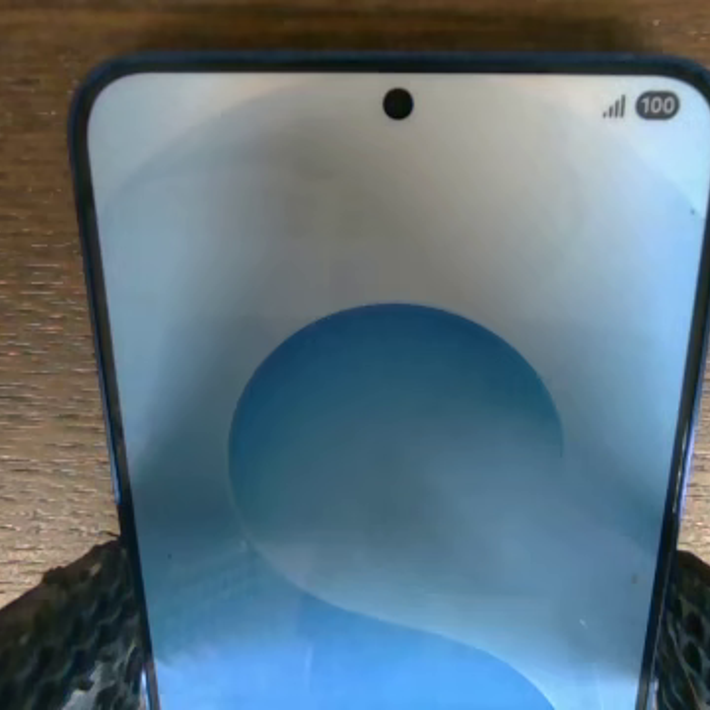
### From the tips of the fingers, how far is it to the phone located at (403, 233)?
5.2 centimeters.

